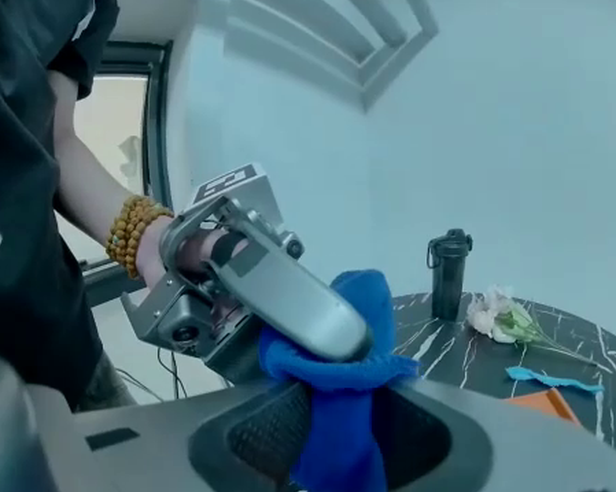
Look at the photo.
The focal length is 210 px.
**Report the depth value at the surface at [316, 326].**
78 millimeters.

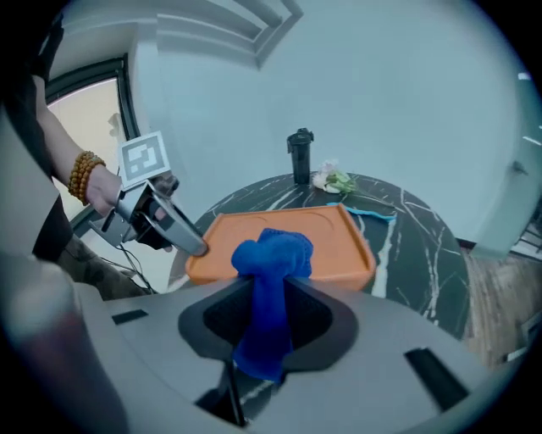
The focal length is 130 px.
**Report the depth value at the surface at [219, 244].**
198 millimeters.

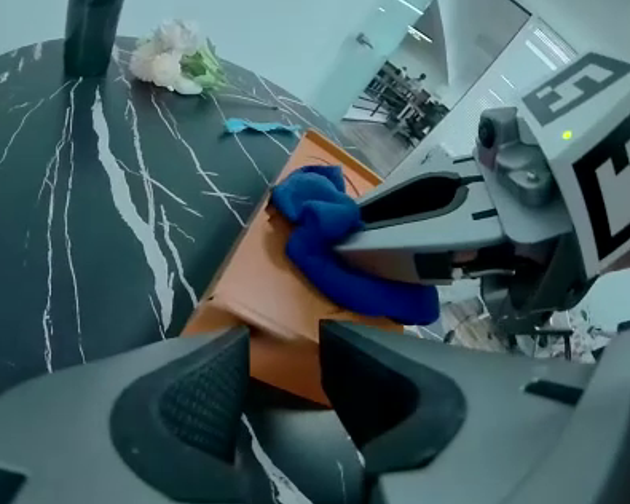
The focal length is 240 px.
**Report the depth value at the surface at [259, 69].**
1152 millimeters.

